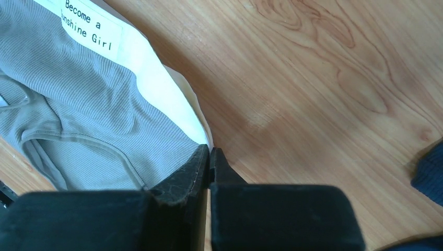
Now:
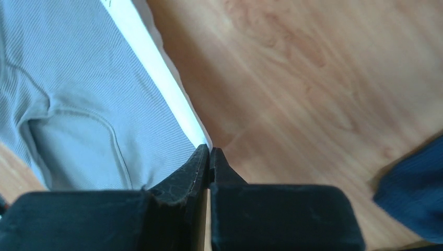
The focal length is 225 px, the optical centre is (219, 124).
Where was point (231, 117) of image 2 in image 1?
[256, 107]
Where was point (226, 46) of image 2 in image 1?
[249, 33]
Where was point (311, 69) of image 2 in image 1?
[340, 51]
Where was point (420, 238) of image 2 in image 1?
out of view
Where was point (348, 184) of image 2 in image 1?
[382, 170]
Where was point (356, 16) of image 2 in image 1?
out of view
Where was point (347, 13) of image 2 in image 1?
out of view
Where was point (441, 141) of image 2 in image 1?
out of view
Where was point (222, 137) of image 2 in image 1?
[247, 129]
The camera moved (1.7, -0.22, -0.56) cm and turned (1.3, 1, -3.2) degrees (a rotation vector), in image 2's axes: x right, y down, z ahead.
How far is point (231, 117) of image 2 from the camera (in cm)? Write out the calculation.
Same point in image 1: (256, 107)
Lens distortion: small
With the camera's turn undone = (256, 107) rotated by (-1.3, -1, 3.2) degrees = (253, 114)
Parallax in x = 253 - 231 = 22 px
Pixels from centre = 253 - 219 = 34 px
Depth = (focal length * move right - pixels from centre * move ahead) / parallax = (225 * 1.7 - 34 * (-0.56)) / 22 = (382.5 - (-19.04)) / 22 = 401.54 / 22 = 18.3 cm
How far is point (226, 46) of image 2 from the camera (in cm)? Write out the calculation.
Same point in image 1: (249, 33)
Lens distortion: small
With the camera's turn undone = (249, 33) rotated by (-1.3, -1, 3.2) degrees = (250, 41)
Parallax in x = 250 - 226 = 24 px
Pixels from centre = 250 - 219 = 31 px
Depth = (focal length * move right - pixels from centre * move ahead) / parallax = (225 * 1.7 - 31 * (-0.56)) / 24 = (382.5 - (-17.36)) / 24 = 399.86 / 24 = 16.7 cm
